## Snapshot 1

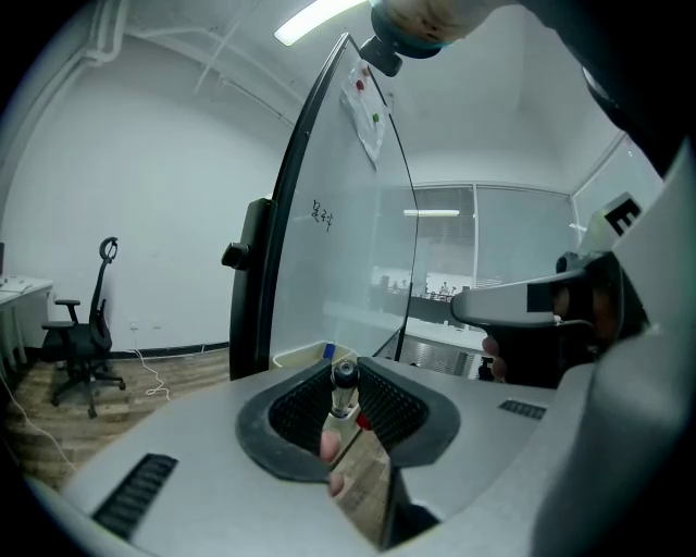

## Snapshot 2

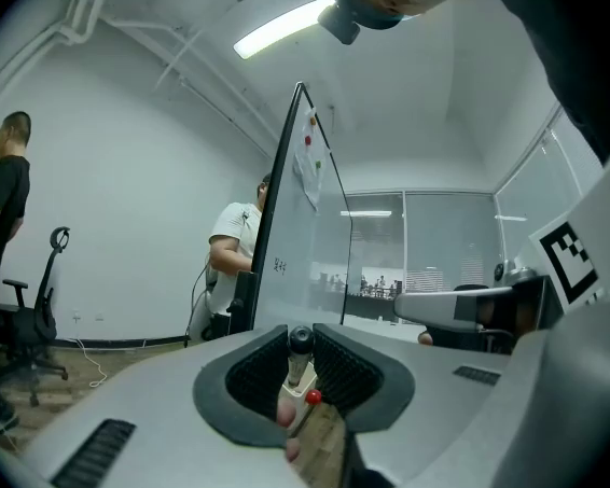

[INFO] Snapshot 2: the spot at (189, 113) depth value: 151 cm
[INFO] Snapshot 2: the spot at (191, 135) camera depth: 161 cm
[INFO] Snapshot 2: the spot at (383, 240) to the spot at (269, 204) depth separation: 176 cm
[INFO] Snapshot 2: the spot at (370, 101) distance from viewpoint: 187 cm
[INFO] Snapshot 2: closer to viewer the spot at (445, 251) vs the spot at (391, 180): the spot at (445, 251)
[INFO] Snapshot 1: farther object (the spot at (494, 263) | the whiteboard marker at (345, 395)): the spot at (494, 263)
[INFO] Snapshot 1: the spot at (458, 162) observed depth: 161 cm
